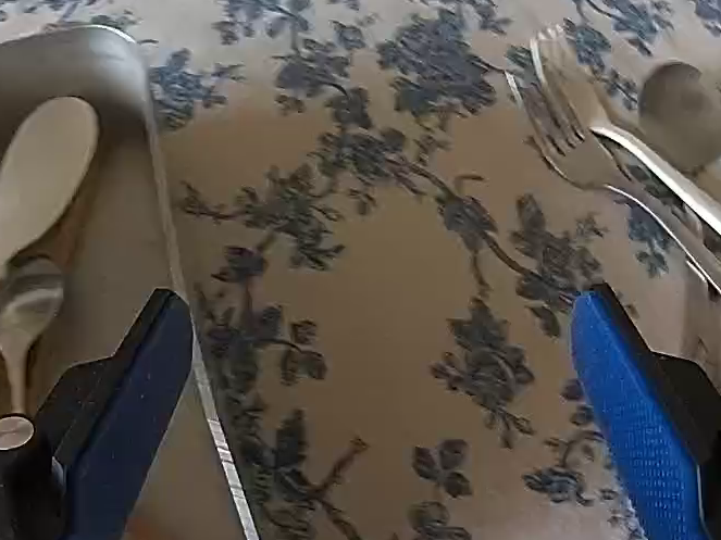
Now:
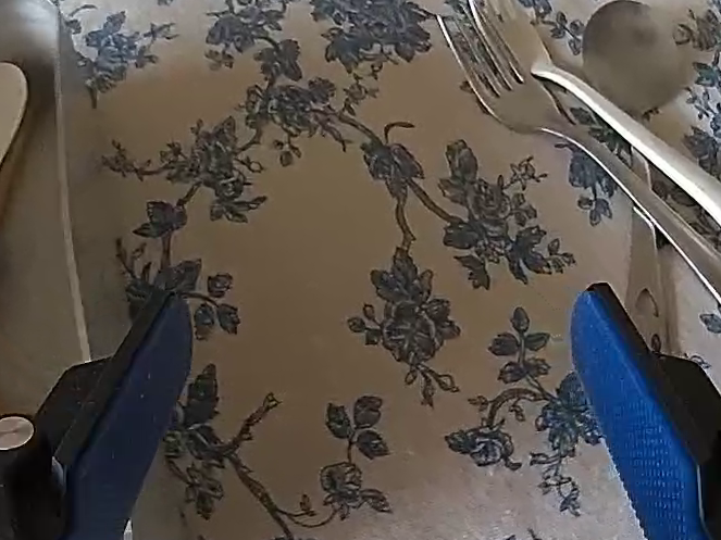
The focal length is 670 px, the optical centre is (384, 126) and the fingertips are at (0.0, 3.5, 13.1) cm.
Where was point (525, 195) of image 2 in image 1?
[590, 248]
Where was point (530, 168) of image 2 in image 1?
[593, 223]
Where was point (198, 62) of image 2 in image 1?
[268, 106]
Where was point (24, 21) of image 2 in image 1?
[97, 57]
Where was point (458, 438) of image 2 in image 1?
[535, 477]
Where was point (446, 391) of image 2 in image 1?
[524, 434]
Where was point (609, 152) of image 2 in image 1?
[664, 208]
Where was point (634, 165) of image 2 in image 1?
[687, 221]
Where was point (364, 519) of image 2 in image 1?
out of view
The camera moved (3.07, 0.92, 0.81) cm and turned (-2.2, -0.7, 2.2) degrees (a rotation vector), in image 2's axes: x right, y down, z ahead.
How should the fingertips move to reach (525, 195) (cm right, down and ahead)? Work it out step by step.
In image 1: (590, 248)
Lens distortion: too large to triangulate
Estimated depth ≈ 22.9 cm
Right of the camera = (x - centre x) · depth / focal length = (525 - 384) · 22.9 / 670 = 4.8 cm
Down from the camera = (y - centre y) · depth / focal length = (195 - 126) · 22.9 / 670 = 2.4 cm
Offset = (right, down, depth) - fingertips = (4.8, 2.4, 22.9) - (0.0, 3.5, 13.1) = (4.8, -1.1, 9.8) cm
Between the fingers? no
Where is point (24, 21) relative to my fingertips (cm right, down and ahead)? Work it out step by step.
In image 1: (97, 57)
Lens distortion: too large to triangulate
Estimated depth ≈ 21.9 cm
Right of the camera ≈ -13.2 cm
Down from the camera ≈ -3.9 cm
Offset = (right, down, depth) - fingertips = (-13.2, -3.9, 21.9) - (0.0, 3.5, 13.1) = (-13.2, -7.4, 8.8) cm
Between the fingers? no
